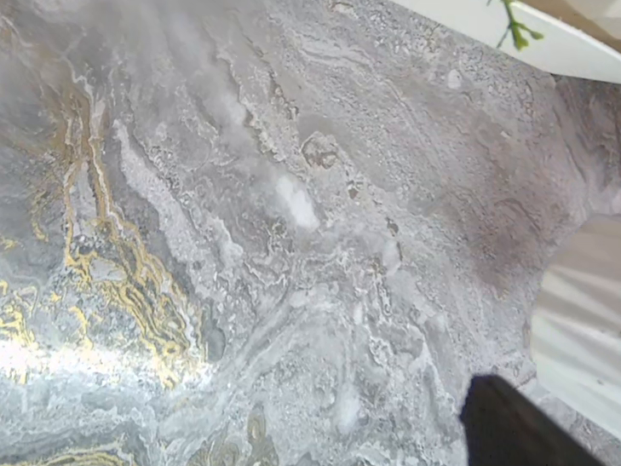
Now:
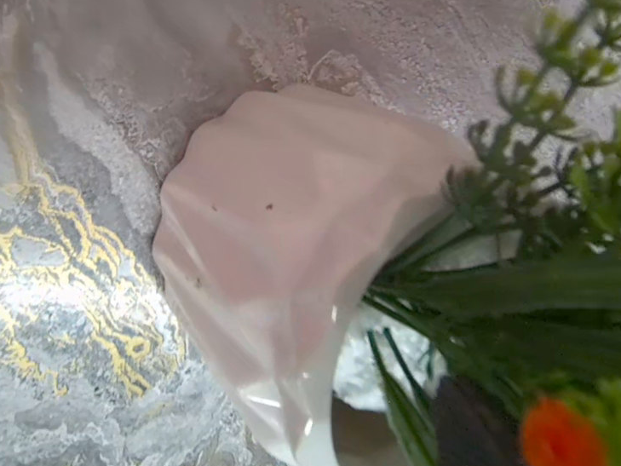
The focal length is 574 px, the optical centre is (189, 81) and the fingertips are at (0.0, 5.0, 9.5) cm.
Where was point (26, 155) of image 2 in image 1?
[104, 198]
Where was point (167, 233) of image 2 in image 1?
[195, 262]
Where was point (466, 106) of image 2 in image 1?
[415, 176]
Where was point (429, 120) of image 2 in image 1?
[388, 186]
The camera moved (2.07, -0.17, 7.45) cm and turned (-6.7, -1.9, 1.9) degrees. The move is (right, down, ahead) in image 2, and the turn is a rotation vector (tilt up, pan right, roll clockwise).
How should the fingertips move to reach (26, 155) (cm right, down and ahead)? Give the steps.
Same point in image 1: (104, 198)
Lens distortion: small
Without the rotation = (104, 198) rotated by (6.7, 1.9, -1.9) degrees = (127, 131)
Disparity in x = 127 - 26 = 101 px
Pixels from centre = 127 - 189 = -62 px
Depth = (focal length * move right - pixels from centre * move ahead) / disparity = (574 * 2.07 - (-62) * 7.45) / 101 = (1188.18 - (-461.9)) / 101 = 1650.08 / 101 = 16.3 cm
Right of the camera = (x - centre x) * depth / focal length = (26 - 189) * 16.3 / 574 = -4.6 cm
Down from the camera = (y - centre y) * depth / focal length = (155 - 81) * 16.3 / 574 = 2.1 cm
Offset = (right, down, depth) - fingertips = (-4.6, 2.1, 16.3) - (0.0, 5.0, 9.5) = (-4.6, -2.9, 6.8) cm
Is that point where the fingertips would close? no
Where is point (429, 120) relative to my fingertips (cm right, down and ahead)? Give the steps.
Same point in image 1: (388, 186)
Lens distortion: small
Without the rotation = (388, 186) rotated by (6.7, 1.9, -1.9) degrees = (409, 112)
Disparity in x = 409 - 429 = -20 px
Pixels from centre = 409 - 189 = 220 px
Depth = (focal length * move right - pixels from centre * move ahead) / disparity = (574 * 2.07 - 220 * 7.45) / (-20) = (1188.18 - 1639) / (-20) = -450.82 / (-20) = 22.5 cm
Right of the camera = (x - centre x) * depth / focal length = (429 - 189) * 22.5 / 574 = 9.4 cm
Down from the camera = (y - centre y) * depth / focal length = (120 - 81) * 22.5 / 574 = 1.5 cm
Offset = (right, down, depth) - fingertips = (9.4, 1.5, 22.5) - (0.0, 5.0, 9.5) = (9.4, -3.5, 13.0) cm
Is that point where the fingertips would close? no
